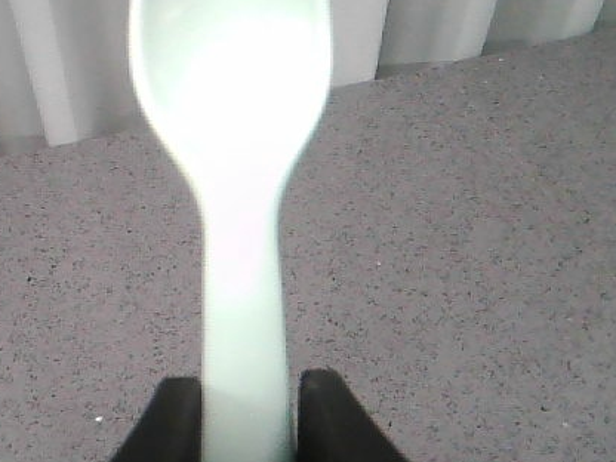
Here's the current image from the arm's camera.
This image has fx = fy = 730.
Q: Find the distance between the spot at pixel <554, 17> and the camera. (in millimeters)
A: It's about 766 mm away.
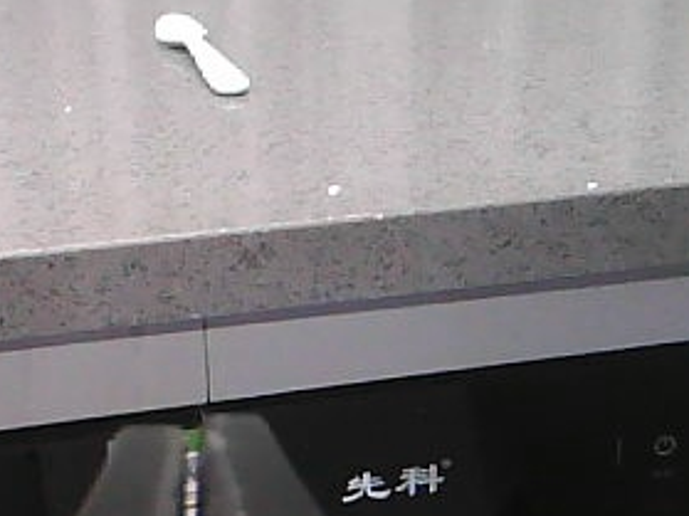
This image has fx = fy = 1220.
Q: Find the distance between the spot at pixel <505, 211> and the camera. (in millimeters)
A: It's about 536 mm away.
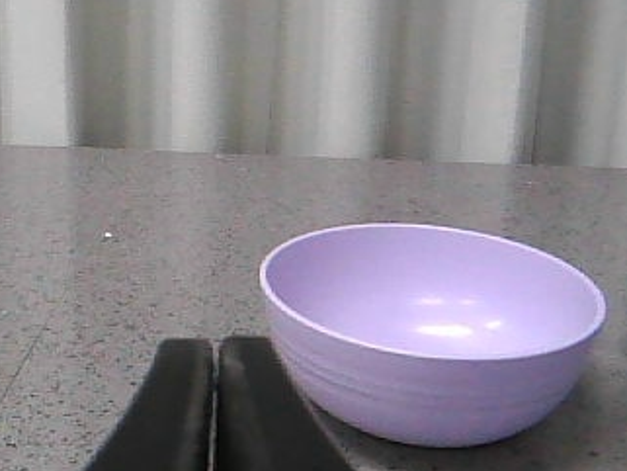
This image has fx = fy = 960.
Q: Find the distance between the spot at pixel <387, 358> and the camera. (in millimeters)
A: It's about 342 mm away.
